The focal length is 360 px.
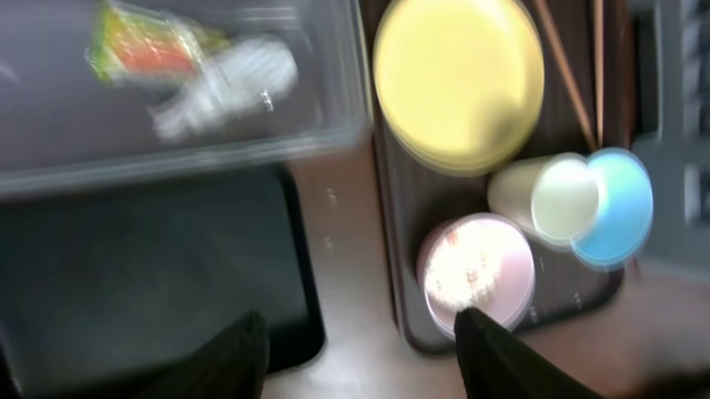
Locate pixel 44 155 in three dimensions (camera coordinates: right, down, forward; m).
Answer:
(-0.253, -0.036, 0.288)

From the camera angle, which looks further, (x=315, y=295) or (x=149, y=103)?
(x=315, y=295)

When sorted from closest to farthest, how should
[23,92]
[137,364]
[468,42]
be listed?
1. [23,92]
2. [137,364]
3. [468,42]

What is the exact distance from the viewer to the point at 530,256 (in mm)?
354

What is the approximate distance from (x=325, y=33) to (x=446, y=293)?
0.924 feet

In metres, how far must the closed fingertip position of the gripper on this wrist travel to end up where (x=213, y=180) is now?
0.266

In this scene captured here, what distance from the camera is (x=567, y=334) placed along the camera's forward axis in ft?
1.447

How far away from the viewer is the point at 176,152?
0.312 m

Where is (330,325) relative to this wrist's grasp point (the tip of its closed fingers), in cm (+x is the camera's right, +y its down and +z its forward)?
(-2.8, 9.3, 27.0)

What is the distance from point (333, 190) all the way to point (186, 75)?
159mm

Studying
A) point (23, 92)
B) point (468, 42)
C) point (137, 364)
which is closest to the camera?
point (23, 92)

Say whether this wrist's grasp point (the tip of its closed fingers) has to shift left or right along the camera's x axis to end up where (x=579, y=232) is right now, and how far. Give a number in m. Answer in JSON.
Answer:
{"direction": "right", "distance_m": 0.204}

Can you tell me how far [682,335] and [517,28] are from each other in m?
0.477

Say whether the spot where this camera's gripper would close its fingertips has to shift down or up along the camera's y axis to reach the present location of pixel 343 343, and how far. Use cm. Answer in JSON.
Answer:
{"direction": "down", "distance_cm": 11.4}

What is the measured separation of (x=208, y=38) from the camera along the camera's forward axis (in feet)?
0.986

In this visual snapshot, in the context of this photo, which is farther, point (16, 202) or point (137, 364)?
point (137, 364)

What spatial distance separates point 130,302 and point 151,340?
0.040 metres

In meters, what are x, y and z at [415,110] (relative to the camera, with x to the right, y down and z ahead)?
(0.057, -0.091, 0.362)

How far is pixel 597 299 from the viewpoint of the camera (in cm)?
44.1

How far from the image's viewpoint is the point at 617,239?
40.3cm

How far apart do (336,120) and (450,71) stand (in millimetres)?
131

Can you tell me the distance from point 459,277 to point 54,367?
0.376 metres

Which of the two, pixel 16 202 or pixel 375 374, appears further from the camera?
pixel 375 374

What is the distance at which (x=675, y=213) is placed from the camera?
0.404 meters

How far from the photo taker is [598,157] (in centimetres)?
37.4

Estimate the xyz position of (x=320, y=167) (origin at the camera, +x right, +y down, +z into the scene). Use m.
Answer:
(-0.037, -0.031, 0.347)

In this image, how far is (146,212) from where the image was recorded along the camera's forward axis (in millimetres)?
310
